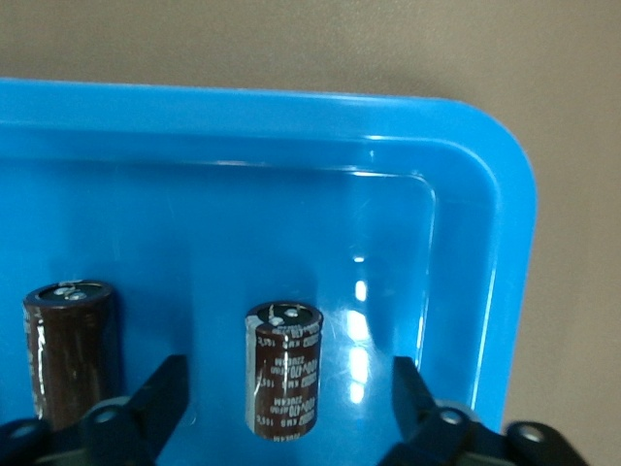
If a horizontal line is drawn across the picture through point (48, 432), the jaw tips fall above it.
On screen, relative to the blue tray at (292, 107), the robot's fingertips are lower.
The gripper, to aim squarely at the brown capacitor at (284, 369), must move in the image up.
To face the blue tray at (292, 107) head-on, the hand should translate 0.2 inches to the right and 4.2 inches up.
